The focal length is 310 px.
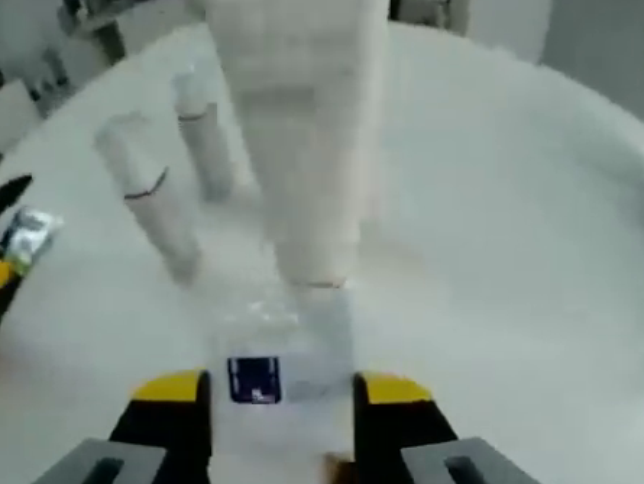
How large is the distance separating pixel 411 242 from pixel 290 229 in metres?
0.136

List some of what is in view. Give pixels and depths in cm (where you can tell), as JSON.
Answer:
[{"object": "blue label", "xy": [253, 380]}, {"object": "tube", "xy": [301, 112], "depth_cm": 10.0}]

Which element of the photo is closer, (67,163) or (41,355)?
(41,355)

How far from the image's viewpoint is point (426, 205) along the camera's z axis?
274mm

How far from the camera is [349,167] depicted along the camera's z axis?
120mm

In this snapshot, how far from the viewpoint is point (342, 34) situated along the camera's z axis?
0.078 meters

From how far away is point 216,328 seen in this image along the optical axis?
0.199 meters

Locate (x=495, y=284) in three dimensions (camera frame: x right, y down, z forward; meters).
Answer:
(0.144, 0.035, 0.223)

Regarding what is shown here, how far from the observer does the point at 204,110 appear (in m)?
0.208

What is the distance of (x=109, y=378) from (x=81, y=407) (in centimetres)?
3.6

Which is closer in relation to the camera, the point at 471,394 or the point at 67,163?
the point at 471,394

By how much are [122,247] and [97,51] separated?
140.63 inches

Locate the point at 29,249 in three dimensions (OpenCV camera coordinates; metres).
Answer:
(-0.325, 0.010, 0.228)

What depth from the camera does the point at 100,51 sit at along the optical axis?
2204mm

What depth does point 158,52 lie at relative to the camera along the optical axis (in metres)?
0.633

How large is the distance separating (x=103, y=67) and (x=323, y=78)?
3.755 metres

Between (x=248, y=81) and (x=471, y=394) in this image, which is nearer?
(x=248, y=81)

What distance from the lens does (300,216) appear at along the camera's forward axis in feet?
0.453
